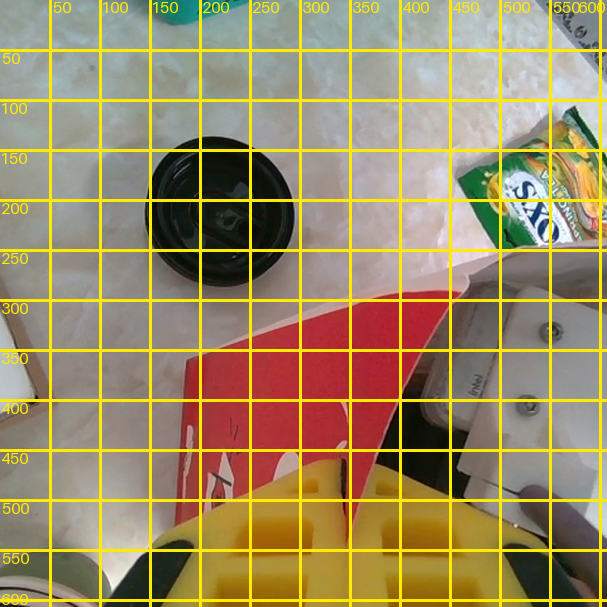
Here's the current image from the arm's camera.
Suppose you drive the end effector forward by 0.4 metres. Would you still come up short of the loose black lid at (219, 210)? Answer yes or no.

no

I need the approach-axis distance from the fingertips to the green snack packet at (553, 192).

0.355 metres

